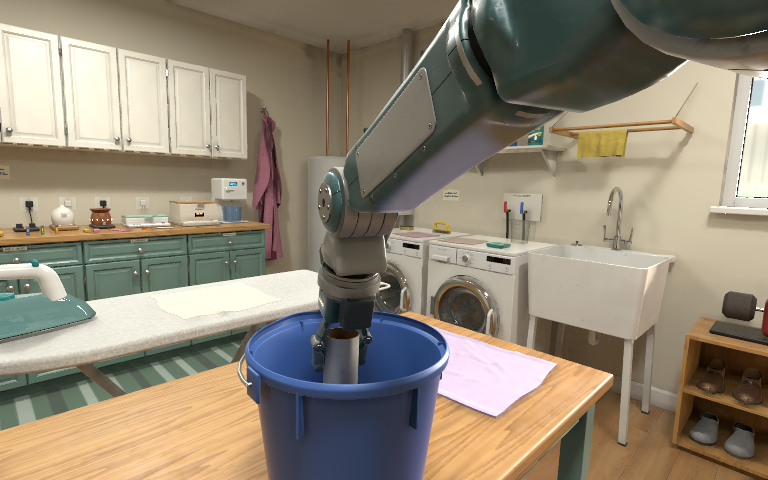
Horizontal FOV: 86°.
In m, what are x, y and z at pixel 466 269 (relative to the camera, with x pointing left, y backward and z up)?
(-0.490, -2.468, -0.175)

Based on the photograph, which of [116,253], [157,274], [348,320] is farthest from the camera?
[157,274]

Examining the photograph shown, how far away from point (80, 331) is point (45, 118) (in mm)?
2132

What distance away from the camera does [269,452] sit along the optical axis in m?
0.433

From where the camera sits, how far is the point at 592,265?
77.56 inches

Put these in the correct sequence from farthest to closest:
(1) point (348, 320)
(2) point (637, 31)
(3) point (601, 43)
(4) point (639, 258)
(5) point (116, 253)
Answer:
1. (5) point (116, 253)
2. (4) point (639, 258)
3. (1) point (348, 320)
4. (3) point (601, 43)
5. (2) point (637, 31)

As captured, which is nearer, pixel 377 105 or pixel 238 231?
pixel 238 231

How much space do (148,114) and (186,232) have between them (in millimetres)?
806

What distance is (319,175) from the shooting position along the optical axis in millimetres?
3547

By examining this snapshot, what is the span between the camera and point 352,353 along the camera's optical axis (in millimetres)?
482

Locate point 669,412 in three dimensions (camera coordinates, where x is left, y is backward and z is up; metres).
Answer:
(-1.566, -2.277, -0.946)

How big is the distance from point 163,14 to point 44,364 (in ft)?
9.846

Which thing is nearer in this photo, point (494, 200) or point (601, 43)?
point (601, 43)

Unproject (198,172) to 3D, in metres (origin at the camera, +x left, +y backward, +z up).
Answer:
(1.438, -3.219, 0.523)

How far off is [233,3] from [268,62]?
0.606 m

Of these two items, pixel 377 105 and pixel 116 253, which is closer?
pixel 116 253

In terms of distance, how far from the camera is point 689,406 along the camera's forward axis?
6.956ft

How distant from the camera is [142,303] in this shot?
1062 mm

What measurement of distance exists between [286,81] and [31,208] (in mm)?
2093

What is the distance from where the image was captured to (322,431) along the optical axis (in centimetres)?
38.6

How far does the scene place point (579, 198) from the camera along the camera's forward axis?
8.418 feet

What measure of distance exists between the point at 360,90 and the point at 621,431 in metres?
3.292

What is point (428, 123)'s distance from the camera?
25.4cm
